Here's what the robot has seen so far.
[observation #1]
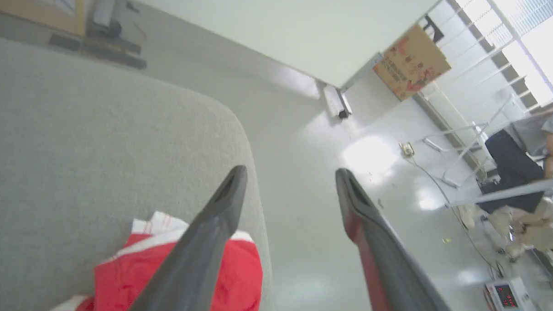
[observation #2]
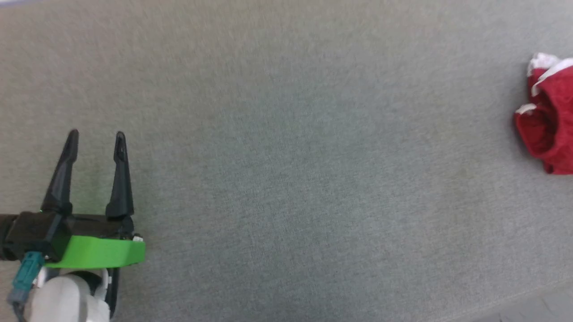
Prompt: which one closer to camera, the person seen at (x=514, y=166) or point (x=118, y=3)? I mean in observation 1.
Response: point (x=118, y=3)

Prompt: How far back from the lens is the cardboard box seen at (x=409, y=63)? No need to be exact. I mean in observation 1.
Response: roughly 198 cm

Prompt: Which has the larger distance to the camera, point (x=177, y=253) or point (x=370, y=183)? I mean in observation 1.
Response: point (x=370, y=183)

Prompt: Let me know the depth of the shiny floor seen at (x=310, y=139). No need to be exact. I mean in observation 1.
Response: roughly 110 cm

